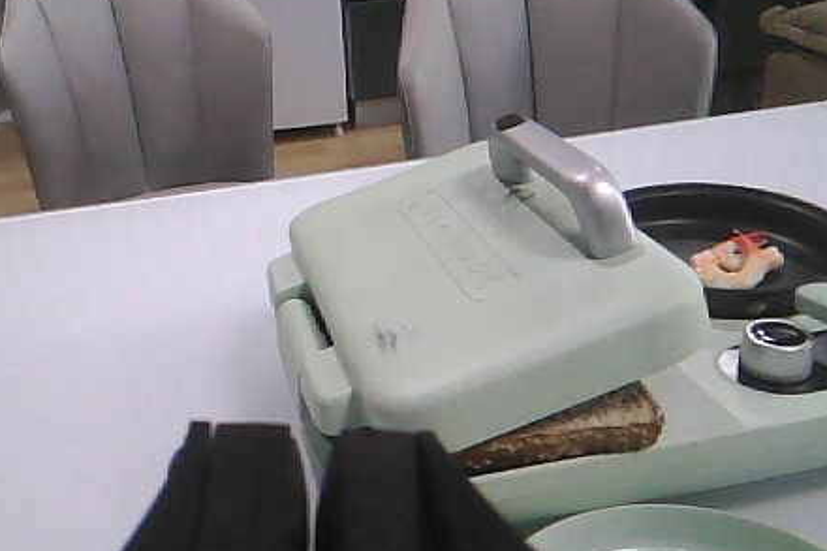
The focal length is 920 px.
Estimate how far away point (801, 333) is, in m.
0.468
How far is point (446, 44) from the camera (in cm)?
139.5
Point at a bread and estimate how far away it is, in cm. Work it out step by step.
Position in the image: (624, 420)
Endpoints: (494, 471), (658, 407)
Size in the image = sqrt((658 - 494)^2 + (471 - 407)^2) = 176 px
Real size: about 8.1 cm
Depth = focal length * real size / size in the image = 920 * 8.1 / 176 = 42.3 cm
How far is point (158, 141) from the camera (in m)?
1.800
